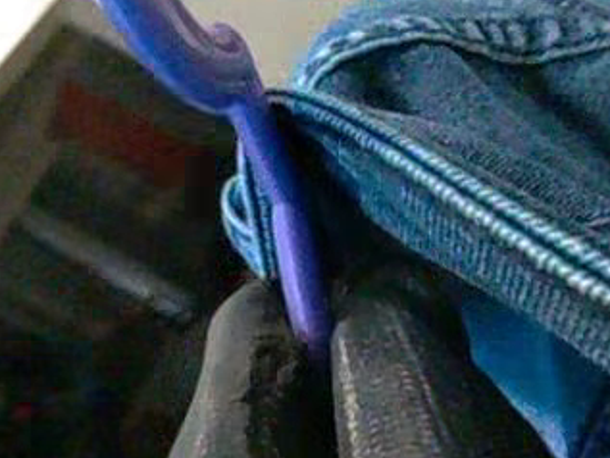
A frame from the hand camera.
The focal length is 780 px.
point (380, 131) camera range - 7.9 cm
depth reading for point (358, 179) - 8.4 cm
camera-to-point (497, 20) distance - 11.4 cm
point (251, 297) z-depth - 8.7 cm
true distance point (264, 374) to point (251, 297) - 1.8 cm
